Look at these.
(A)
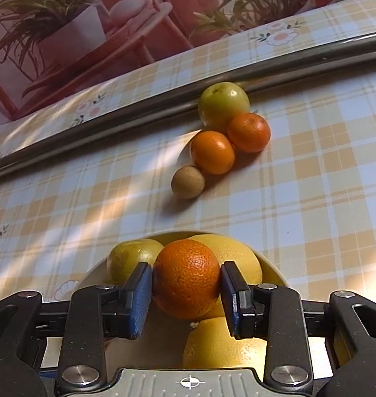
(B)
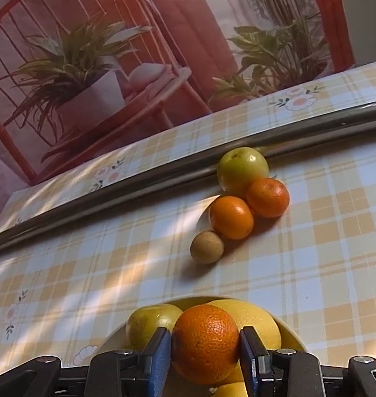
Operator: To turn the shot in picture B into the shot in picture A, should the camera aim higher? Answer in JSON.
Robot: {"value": "no"}
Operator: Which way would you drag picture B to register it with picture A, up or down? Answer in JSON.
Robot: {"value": "up"}
